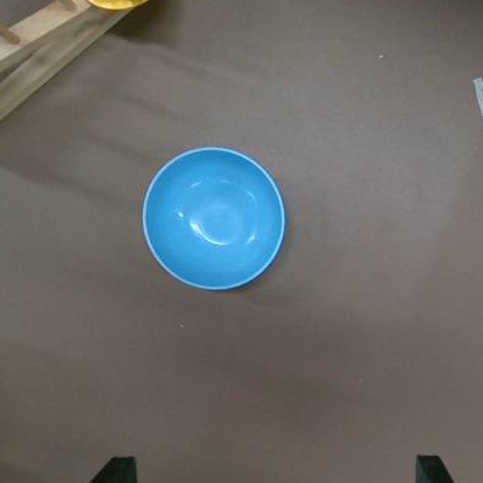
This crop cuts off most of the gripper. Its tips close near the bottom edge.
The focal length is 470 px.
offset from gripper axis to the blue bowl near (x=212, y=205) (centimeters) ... 8.7 left, then 11.7 up
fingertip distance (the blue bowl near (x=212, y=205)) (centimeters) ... 35.9
